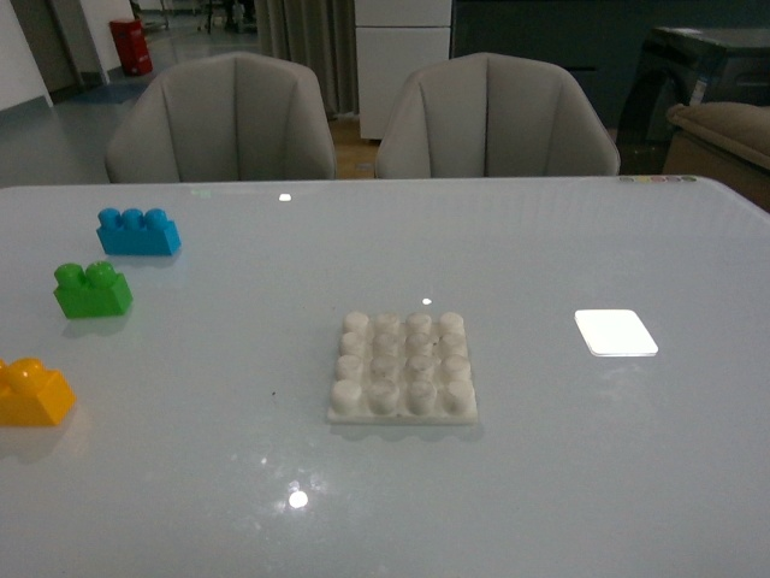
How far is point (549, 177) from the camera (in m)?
0.959
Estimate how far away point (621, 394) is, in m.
0.427
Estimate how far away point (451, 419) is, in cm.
39.6
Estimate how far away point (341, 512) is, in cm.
34.1
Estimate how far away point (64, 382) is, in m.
0.401
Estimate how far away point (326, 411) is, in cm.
40.8
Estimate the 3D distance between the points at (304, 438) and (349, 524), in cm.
8.3
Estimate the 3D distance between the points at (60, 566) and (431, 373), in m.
0.298
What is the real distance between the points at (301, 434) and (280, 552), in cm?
9.6
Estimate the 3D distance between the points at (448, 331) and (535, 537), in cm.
19.2
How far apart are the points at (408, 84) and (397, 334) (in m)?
0.709
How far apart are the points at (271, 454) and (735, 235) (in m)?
0.481
